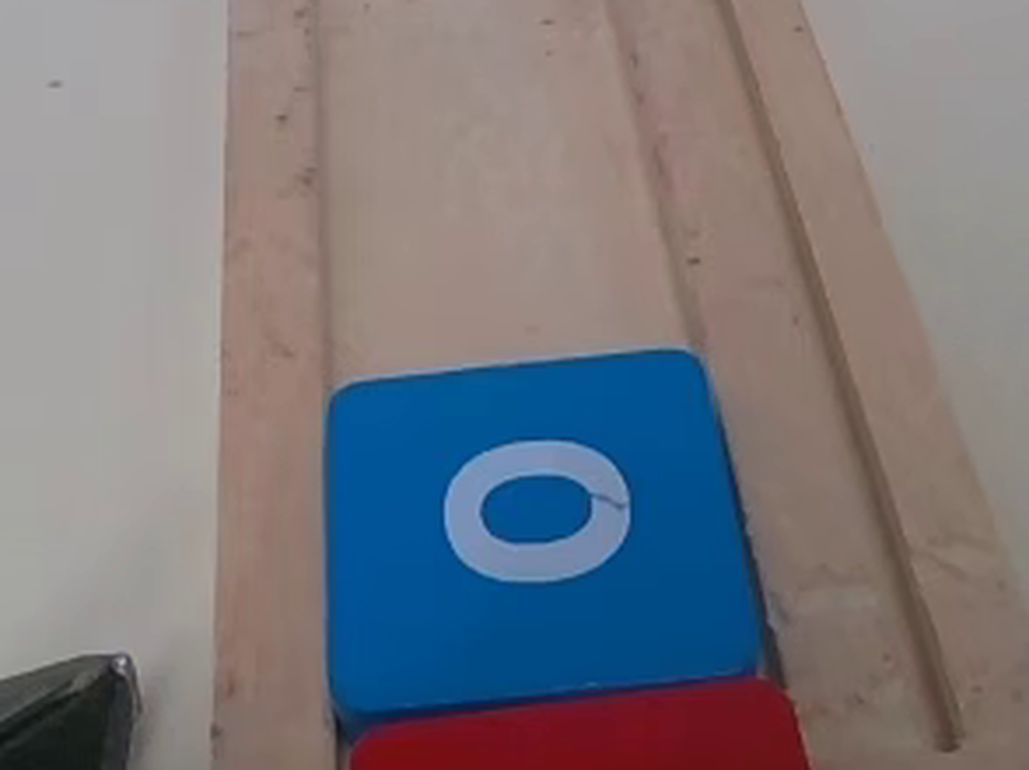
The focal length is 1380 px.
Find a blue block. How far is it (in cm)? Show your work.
Location: (533, 519)
Edges: (328, 558), (737, 503)
Span in pixels = sqrt((737 - 328)^2 + (558 - 503)^2) = 413 px
Physical span: about 2.9 cm
Depth = focal length * physical span / span in pixels = 1380 * 2.9 / 413 = 9.7 cm
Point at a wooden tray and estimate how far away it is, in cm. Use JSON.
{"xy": [533, 124], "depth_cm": 12.9}
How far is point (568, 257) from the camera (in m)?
0.12
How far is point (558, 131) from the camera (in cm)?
12.8
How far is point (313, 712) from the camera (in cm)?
9.4
